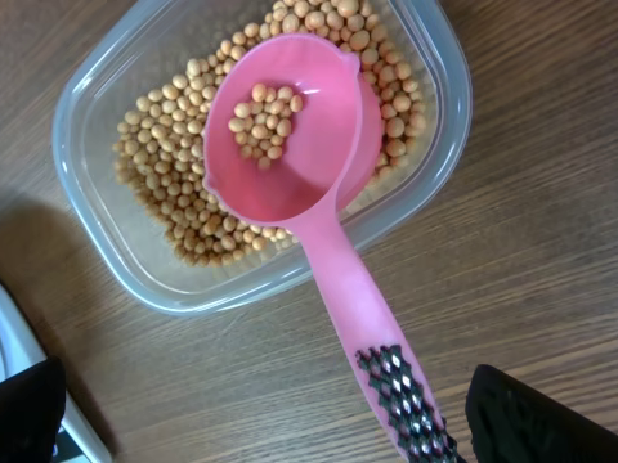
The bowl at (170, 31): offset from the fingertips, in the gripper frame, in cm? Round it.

4 centimetres left / 7 centimetres up / 11 centimetres forward

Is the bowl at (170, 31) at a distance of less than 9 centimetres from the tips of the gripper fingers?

nope

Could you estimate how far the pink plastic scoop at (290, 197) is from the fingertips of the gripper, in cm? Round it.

10 centimetres

